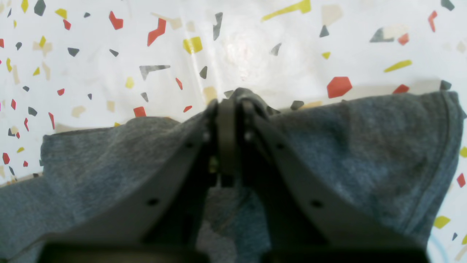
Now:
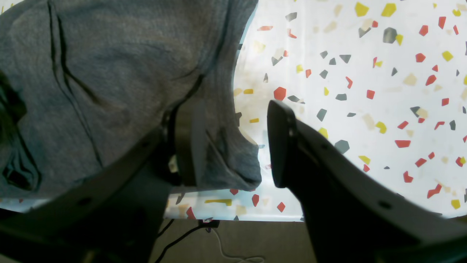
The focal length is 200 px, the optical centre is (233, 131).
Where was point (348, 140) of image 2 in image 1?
out of view
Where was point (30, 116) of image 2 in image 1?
out of view
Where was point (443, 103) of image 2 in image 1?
out of view
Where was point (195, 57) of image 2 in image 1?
out of view
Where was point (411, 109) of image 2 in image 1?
out of view
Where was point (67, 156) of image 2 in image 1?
out of view
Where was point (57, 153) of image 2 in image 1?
out of view
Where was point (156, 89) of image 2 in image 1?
out of view
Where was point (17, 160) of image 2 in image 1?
out of view
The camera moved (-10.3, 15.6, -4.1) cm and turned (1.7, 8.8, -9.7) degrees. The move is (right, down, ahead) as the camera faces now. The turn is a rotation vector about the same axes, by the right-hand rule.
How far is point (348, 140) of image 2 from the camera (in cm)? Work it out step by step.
In image 1: out of view, so can't triangulate
Depth by eye ~ 20.2 cm
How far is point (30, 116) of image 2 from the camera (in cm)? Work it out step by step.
In image 1: out of view, so can't triangulate
Depth by eye ~ 17.5 cm
